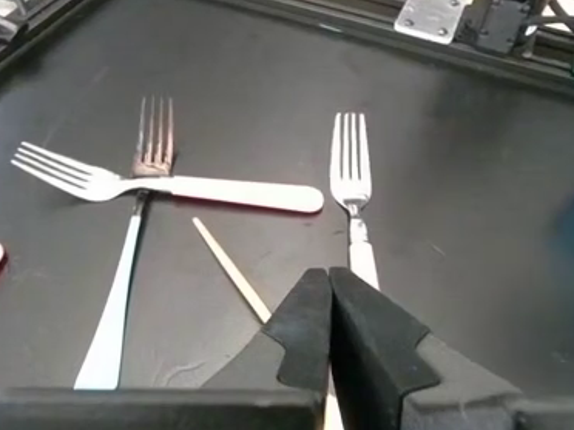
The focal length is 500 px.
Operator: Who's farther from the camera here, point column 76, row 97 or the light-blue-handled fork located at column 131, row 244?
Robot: Point column 76, row 97.
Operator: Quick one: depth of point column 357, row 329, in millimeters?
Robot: Around 78 mm.
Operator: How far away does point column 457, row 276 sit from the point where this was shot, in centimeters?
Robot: Around 29.4 cm.
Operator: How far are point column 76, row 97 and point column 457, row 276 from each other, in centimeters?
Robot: Around 29.9 cm.
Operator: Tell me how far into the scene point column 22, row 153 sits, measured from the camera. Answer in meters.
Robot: Around 0.319 m.
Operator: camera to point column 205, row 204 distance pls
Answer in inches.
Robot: Around 12.5 in.
